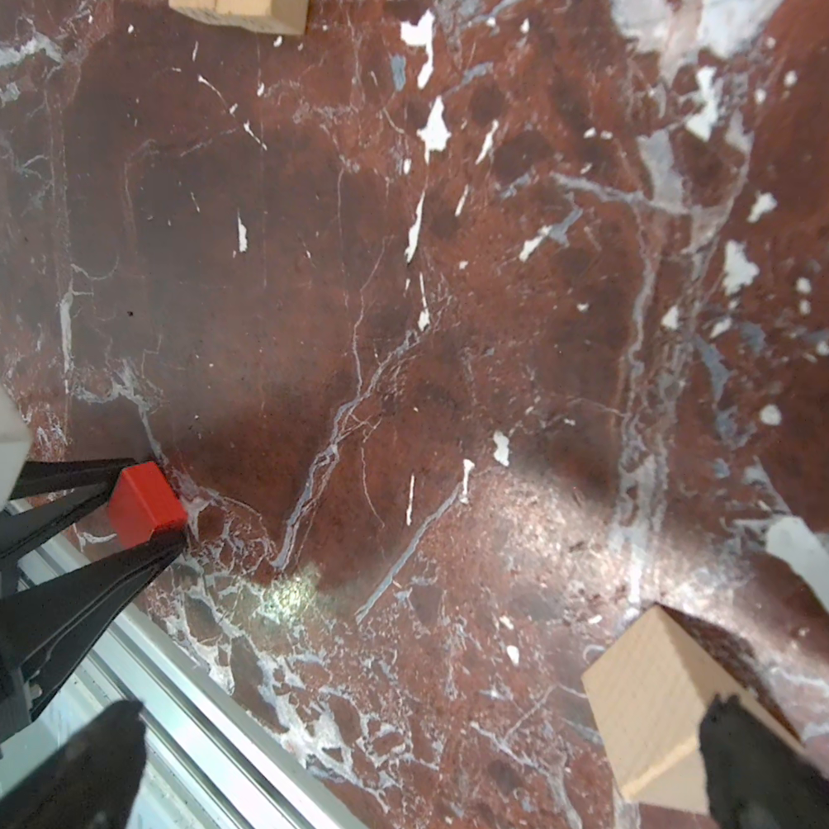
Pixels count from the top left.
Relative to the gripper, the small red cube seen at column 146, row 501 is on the left.
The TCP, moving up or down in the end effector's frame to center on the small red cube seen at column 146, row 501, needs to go 0.051 m down.
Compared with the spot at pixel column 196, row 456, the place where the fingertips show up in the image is lower.
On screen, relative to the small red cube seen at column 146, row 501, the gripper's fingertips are lower.
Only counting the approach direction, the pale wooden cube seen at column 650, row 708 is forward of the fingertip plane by 0.021 m.
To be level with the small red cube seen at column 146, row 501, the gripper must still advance 0.133 m.
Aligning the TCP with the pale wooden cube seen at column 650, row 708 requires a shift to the right.
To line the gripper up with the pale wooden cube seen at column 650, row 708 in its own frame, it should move 0.053 m to the right and 0.024 m down.
